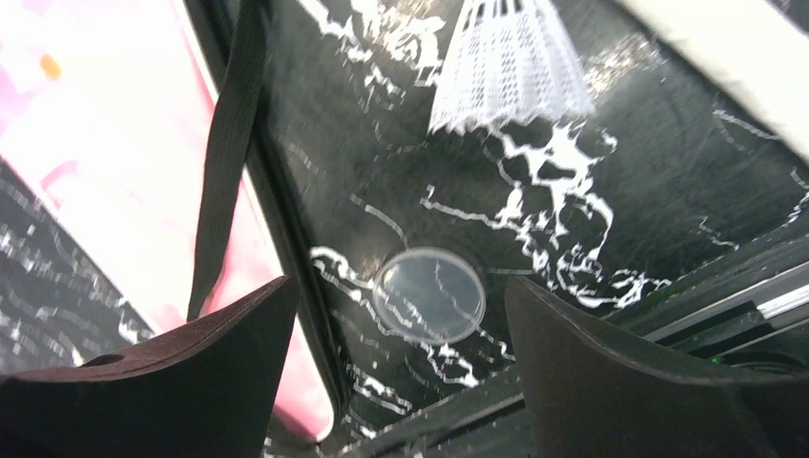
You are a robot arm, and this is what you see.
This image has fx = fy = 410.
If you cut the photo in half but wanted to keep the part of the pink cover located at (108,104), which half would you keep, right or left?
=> Left
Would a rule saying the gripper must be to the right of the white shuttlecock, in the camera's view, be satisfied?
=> No
